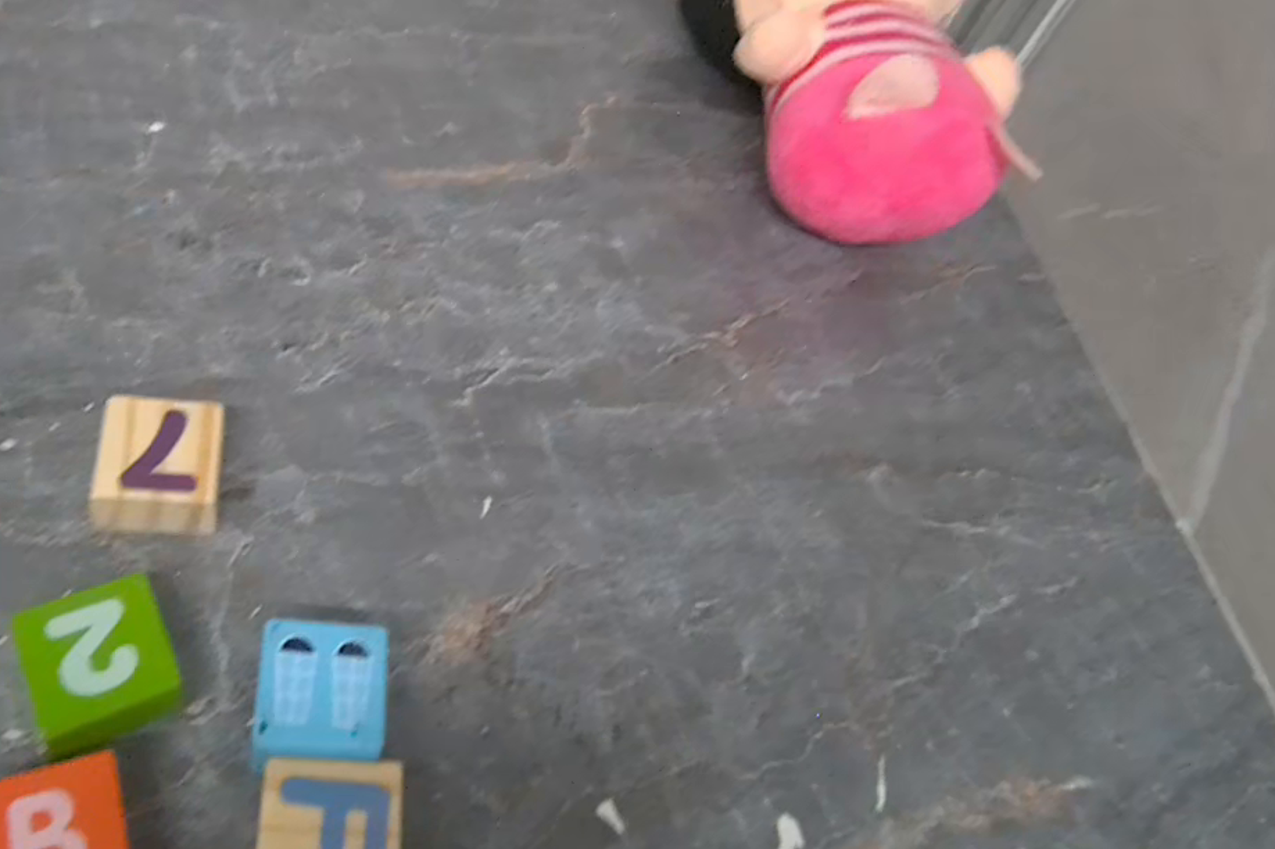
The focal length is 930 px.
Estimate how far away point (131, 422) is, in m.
0.24
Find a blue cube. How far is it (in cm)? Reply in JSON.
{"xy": [321, 715], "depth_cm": 20.7}
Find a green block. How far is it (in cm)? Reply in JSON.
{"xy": [99, 663], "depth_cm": 20.5}
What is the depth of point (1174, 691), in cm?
29.3
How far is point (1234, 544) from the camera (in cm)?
37.8
